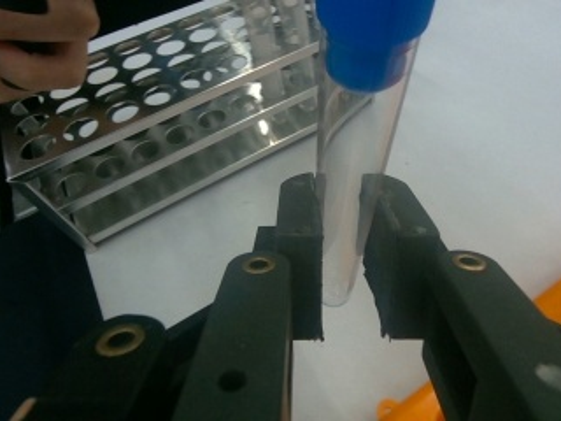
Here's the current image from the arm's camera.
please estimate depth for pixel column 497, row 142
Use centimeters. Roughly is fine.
About 25 cm from the camera.
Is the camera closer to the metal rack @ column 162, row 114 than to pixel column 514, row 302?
No.
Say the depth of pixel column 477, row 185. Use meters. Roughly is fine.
Roughly 0.23 m from the viewpoint.
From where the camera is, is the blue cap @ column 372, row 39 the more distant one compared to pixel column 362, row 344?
No.
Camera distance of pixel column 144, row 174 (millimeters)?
Estimated at 240 mm.
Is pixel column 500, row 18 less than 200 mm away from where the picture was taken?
No.
